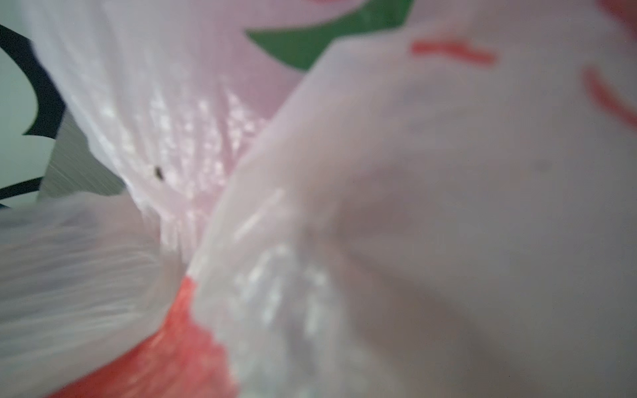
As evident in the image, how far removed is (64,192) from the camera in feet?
0.879
